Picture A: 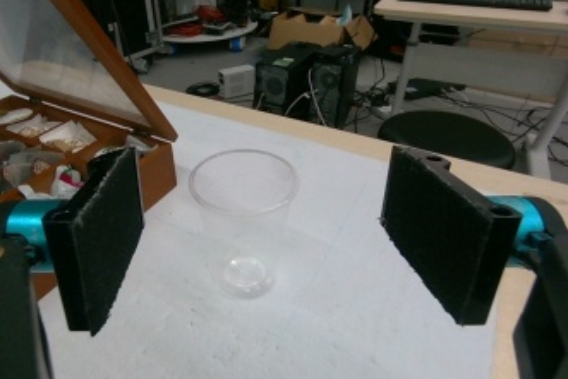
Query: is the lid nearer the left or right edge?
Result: Left
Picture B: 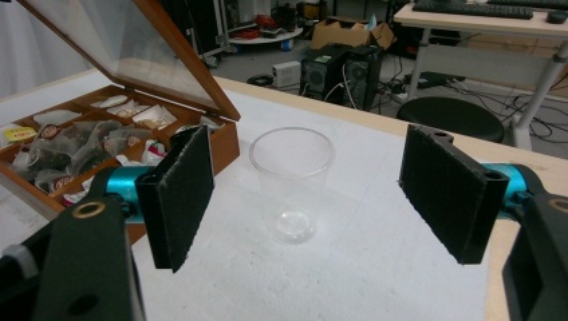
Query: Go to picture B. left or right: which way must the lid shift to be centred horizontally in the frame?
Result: Right
